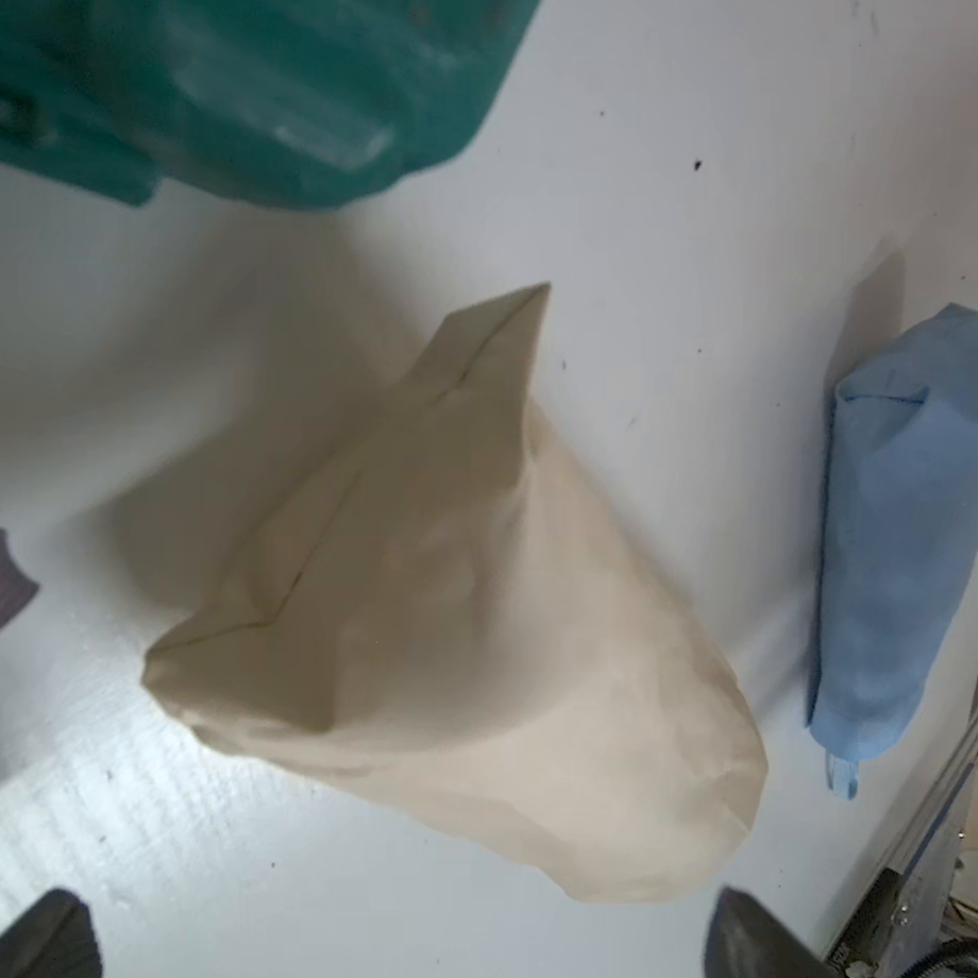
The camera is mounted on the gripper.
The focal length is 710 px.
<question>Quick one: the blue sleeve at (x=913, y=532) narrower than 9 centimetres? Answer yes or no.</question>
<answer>Yes.</answer>
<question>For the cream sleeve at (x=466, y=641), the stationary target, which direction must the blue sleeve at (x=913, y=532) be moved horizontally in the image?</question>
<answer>Left.</answer>
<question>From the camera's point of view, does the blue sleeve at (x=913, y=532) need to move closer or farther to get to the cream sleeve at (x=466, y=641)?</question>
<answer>Closer.</answer>
